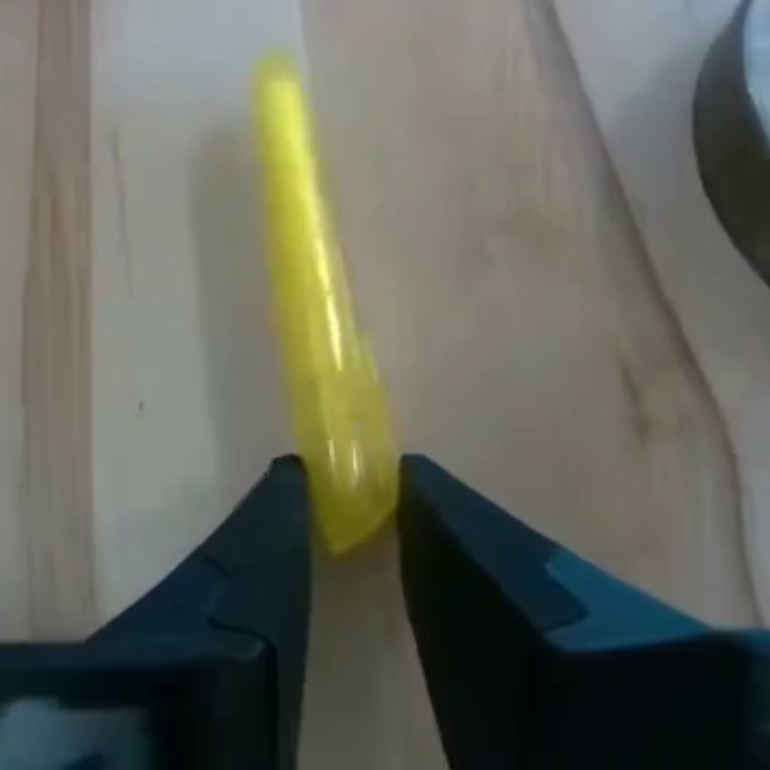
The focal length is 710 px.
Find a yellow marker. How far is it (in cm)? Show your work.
Position in the image: (319, 315)
Endpoints: (272, 311), (350, 293)
Size in pixels = √((350 − 272)² + (311 − 293)²) = 80 px
Actual size ≈ 1.1 cm
Depth = focal length × actual size ÷ size in pixels = 710 × 1.1 ÷ 80 = 9.8 cm
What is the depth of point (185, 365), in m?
0.106
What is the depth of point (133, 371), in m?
0.107
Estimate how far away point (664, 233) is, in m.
0.110
